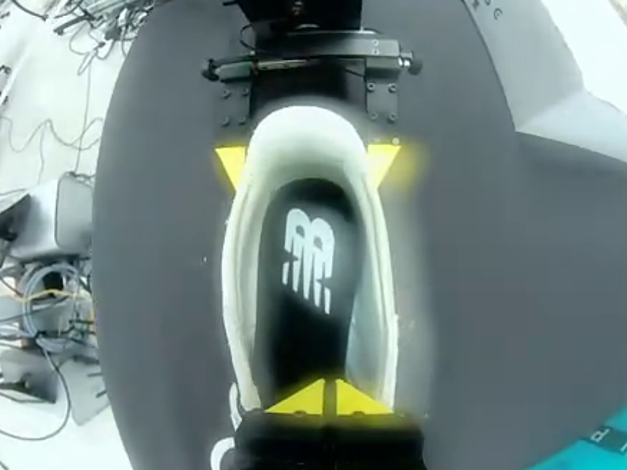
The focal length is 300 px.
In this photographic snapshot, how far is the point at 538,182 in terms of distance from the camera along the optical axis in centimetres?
23.3

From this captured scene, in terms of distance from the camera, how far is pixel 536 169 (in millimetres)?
234

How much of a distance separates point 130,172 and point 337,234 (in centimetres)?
18.6

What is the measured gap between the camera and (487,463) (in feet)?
0.651

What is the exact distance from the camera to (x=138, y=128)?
0.229 metres

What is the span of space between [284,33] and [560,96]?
0.222m

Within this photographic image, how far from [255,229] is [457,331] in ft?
0.571

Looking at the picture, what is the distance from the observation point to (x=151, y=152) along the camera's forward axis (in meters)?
0.226

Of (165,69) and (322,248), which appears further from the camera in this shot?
(165,69)

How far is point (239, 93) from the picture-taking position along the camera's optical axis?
18.6 cm

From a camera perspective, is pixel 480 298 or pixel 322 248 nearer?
pixel 322 248

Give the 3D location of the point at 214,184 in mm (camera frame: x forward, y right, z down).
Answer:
(223, -77, -40)

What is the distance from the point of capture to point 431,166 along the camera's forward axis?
0.230m

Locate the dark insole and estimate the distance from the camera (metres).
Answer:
(304, 283), 0.176 metres

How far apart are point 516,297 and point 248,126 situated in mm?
253

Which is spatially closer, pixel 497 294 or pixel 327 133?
pixel 327 133

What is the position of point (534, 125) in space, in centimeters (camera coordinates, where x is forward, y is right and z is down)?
(22.3, 21.0, -11.5)

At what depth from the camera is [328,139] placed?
0.124 meters
